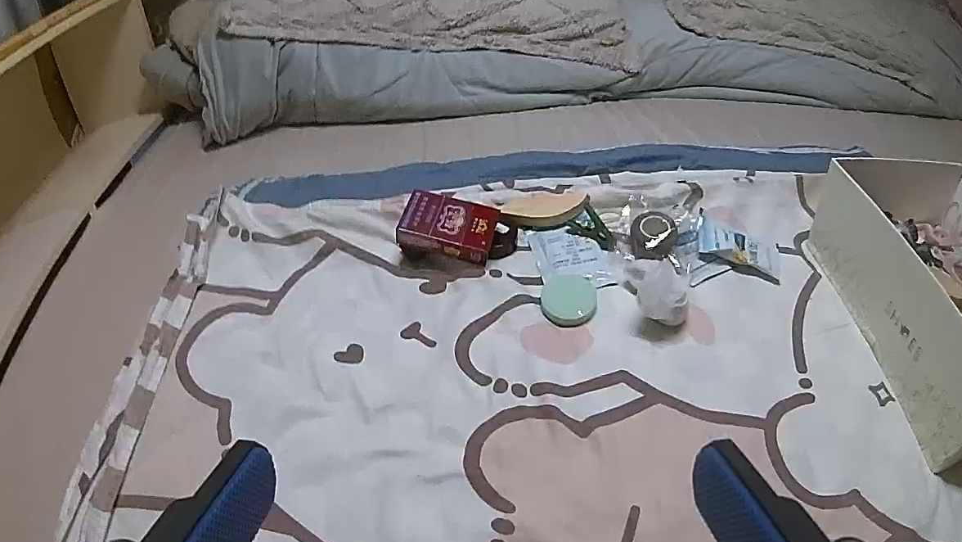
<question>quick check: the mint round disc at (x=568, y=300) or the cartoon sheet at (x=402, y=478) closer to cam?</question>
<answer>The cartoon sheet</answer>
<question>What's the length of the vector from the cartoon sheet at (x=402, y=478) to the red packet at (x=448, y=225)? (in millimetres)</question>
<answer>233mm</answer>
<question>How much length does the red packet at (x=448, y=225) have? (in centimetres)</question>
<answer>8.9cm</answer>
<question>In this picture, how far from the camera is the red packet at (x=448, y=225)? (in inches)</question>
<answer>18.0in</answer>
